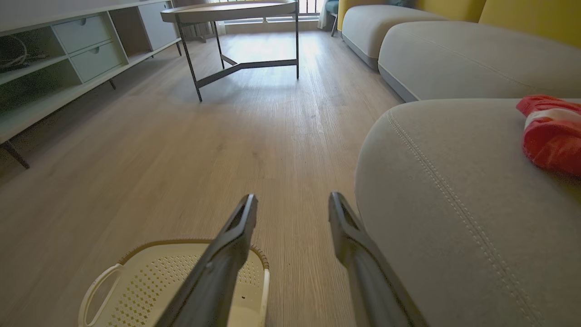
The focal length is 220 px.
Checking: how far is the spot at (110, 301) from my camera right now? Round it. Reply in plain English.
The depth is 38 cm.
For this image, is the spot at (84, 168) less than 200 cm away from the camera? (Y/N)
Y.
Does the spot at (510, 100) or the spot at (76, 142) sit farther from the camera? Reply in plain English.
The spot at (76, 142) is further away.
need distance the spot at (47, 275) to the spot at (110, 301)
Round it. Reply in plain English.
Somewhere around 37 cm.
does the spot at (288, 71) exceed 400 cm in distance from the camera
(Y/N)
N.
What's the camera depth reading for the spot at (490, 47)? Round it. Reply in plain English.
The depth is 70 cm.
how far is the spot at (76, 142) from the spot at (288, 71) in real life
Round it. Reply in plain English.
That's roughly 135 cm.
